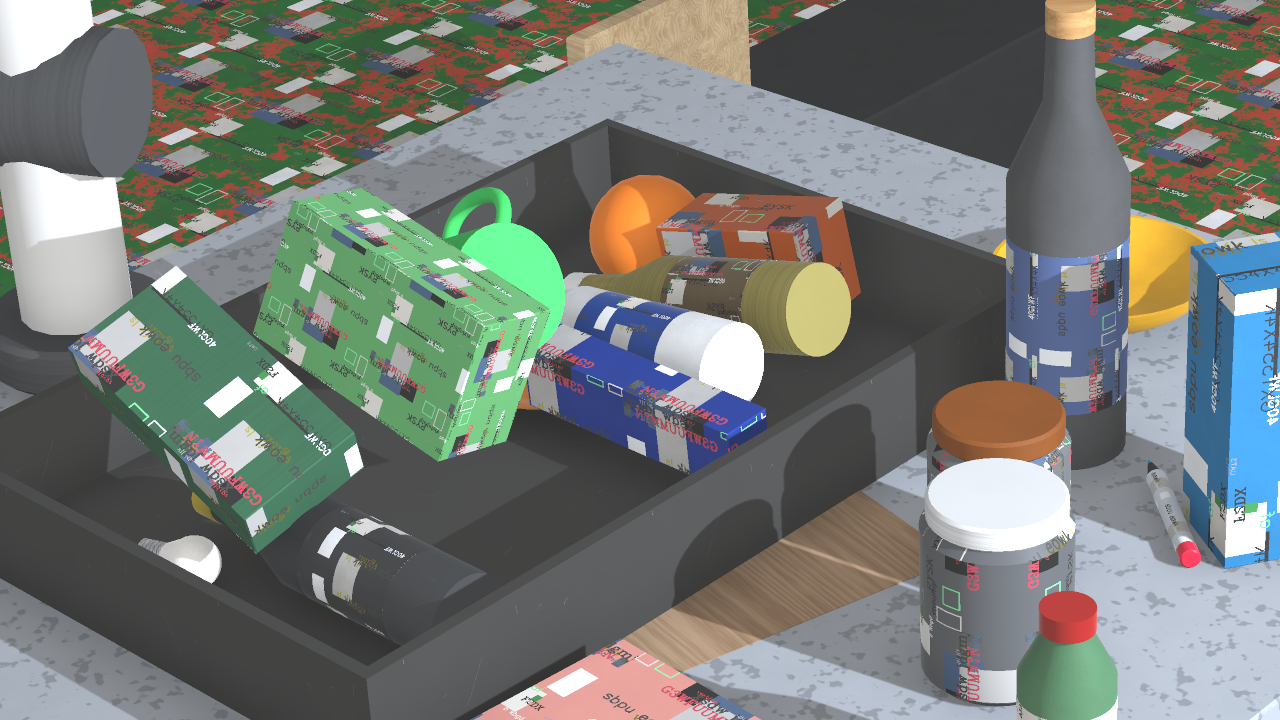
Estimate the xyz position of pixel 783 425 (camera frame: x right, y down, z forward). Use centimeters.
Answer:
(8.7, 4.0, 197.0)

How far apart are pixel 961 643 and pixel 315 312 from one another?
0.468 metres

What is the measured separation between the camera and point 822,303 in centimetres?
207.3

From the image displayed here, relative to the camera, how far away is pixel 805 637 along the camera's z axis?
74.87 inches

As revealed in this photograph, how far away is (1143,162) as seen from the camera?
14.602 feet

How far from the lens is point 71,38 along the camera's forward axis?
2.118 meters

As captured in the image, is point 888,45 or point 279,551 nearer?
point 279,551

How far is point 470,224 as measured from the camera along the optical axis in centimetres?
228.8

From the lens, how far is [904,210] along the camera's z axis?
2.385 m

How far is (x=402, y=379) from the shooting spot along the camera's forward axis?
6.494ft

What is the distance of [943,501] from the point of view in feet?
5.912

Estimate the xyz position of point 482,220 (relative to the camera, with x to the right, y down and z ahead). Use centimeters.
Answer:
(-11.1, -9.8, 229.6)

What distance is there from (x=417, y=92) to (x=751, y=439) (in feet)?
9.485

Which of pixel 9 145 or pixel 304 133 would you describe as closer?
pixel 9 145

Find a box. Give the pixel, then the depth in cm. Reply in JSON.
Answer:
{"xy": [639, 402], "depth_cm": 202.8}

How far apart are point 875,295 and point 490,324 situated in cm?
38.7

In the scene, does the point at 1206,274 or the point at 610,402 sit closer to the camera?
the point at 1206,274

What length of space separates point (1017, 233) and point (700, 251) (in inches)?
10.97
